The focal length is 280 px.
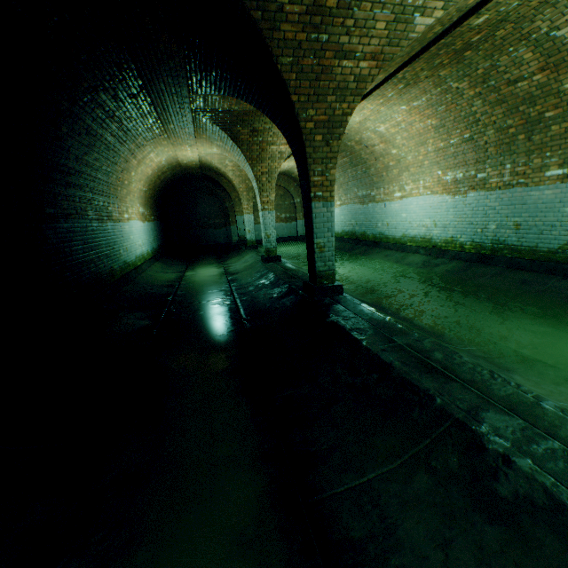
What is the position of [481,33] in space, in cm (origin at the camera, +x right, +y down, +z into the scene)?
(323, -410, 464)

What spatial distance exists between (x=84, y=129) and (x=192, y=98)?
2.35 m

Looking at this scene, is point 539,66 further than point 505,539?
Yes

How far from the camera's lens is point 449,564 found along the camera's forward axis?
1.55 metres

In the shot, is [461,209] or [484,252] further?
[461,209]

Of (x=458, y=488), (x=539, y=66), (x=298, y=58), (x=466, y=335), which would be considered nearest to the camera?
(x=458, y=488)

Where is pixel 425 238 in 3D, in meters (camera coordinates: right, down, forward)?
(4.69, -1.51, 9.41)

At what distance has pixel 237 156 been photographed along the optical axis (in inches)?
375

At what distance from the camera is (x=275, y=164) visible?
369 inches

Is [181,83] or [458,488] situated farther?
[181,83]

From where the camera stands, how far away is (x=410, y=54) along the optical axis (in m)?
5.30

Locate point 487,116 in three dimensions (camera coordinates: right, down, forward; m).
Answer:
(4.62, -3.79, 6.44)

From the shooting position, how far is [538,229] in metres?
6.15

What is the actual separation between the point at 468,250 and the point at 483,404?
22.5ft

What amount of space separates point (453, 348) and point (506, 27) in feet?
17.6

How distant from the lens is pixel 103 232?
7516mm

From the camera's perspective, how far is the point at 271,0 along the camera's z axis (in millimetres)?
3367

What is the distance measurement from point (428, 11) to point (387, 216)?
25.5ft

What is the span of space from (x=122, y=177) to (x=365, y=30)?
26.6ft

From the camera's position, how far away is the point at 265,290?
291 inches

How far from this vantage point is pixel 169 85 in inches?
218

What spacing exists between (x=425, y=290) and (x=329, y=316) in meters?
3.82

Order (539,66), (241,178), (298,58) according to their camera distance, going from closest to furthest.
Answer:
(298,58) < (539,66) < (241,178)
